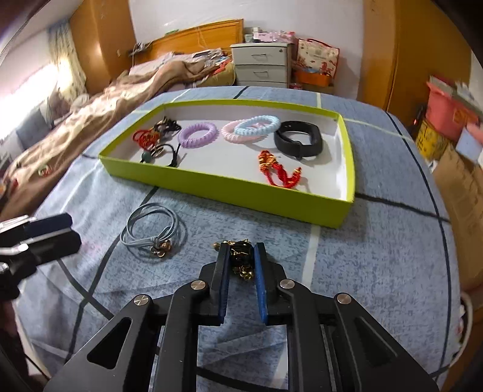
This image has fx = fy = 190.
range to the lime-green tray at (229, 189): 0.136 m
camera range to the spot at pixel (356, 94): 1.248 m
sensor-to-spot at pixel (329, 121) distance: 0.200 m
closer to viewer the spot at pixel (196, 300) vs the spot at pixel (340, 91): the spot at pixel (196, 300)
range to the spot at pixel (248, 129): 0.187 m
